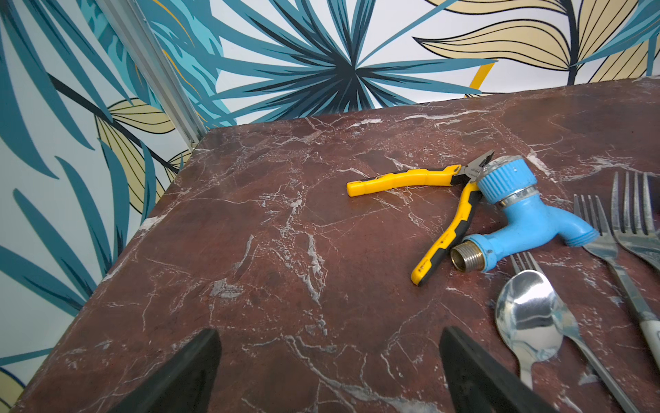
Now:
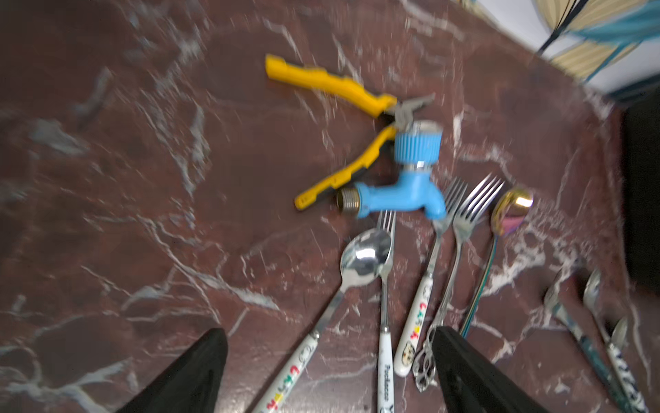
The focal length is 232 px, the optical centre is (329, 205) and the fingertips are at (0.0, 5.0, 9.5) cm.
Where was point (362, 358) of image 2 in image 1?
out of view
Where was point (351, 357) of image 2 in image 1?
out of view
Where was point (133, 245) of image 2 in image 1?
[279, 366]
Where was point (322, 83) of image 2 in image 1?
[392, 181]
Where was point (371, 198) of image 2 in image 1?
[490, 242]
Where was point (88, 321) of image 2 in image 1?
out of view
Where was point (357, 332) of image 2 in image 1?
out of view
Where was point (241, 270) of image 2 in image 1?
[386, 372]
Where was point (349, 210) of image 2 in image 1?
[473, 264]
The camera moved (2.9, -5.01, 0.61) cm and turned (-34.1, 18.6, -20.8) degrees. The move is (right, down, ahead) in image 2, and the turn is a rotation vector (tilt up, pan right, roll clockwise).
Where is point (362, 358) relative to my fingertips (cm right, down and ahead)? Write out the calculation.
In image 1: out of view, so can't triangulate
Depth by eye ≈ 20.1 cm
Right of the camera ≈ 2.8 cm
Down from the camera ≈ 12.5 cm
From the fingertips = (right, down, depth) − fingertips = (2.8, 12.5, 20.1) − (0.0, 5.0, 9.5) = (2.8, 7.5, 10.6) cm
Is that point where the fingertips would close? no
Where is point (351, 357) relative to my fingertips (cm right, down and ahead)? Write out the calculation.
In image 1: out of view, so can't triangulate
Depth by eye ≈ 19.8 cm
Right of the camera ≈ 1.9 cm
Down from the camera ≈ 12.1 cm
From the fingertips = (right, down, depth) − fingertips = (1.9, 12.1, 19.8) − (0.0, 5.0, 9.5) = (1.9, 7.1, 10.3) cm
Is that point where the fingertips would close? no
